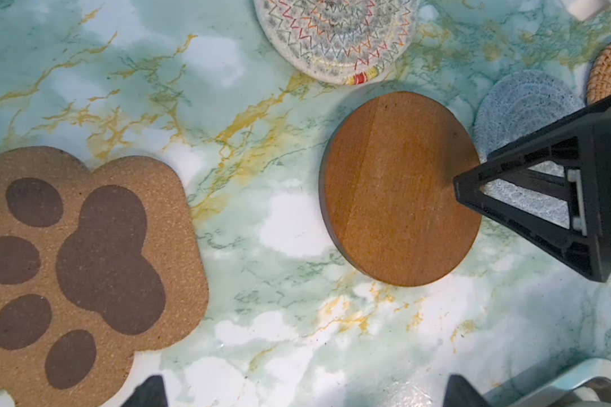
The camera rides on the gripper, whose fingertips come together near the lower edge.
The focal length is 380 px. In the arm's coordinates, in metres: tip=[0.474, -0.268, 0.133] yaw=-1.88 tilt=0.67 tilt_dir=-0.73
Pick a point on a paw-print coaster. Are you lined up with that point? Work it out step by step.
Paw-print coaster: pixel (59, 280)
Going straight down, the gripper lands at: (231, 312)
Error right in the picture ≈ -0.083 m
Error up in the picture ≈ 0.019 m
Picture right, in the arm's axes = (cos(yaw), sin(yaw)) = (cos(-1.88), sin(-1.88)) = (-0.304, -0.953)
Picture up, in the arm's axes = (-sin(yaw), cos(yaw)) = (0.953, -0.304)
Move = error right × picture right + error up × picture up = -0.083 × (-0.304, -0.953) + 0.019 × (0.953, -0.304) = (0.043, 0.073) m
Goal = tip + move = (0.474, -0.268) + (0.043, 0.073) = (0.517, -0.195) m
Distance to move = √(0.043² + 0.073²) = 0.085 m
Lined up (within 0.02 m)? 0.085 ≥ 0.02, so no
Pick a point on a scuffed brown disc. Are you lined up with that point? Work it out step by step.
Scuffed brown disc: pixel (401, 228)
Going straight down, the gripper lands at: (231, 312)
Error right in the picture ≈ 0.097 m
Error up in the picture ≈ 0.041 m
Picture right, in the arm's axes = (cos(yaw), sin(yaw)) = (cos(-1.88), sin(-1.88)) = (-0.304, -0.953)
Picture up, in the arm's axes = (-sin(yaw), cos(yaw)) = (0.953, -0.304)
Move = error right × picture right + error up × picture up = 0.097 × (-0.304, -0.953) + 0.041 × (0.953, -0.304) = (0.010, -0.105) m
Goal = tip + move = (0.474, -0.268) + (0.010, -0.105) = (0.484, -0.373) m
Distance to move = √(0.010² + (-0.105)²) = 0.105 m
Lined up (within 0.02 m)? 0.105 ≥ 0.02, so no
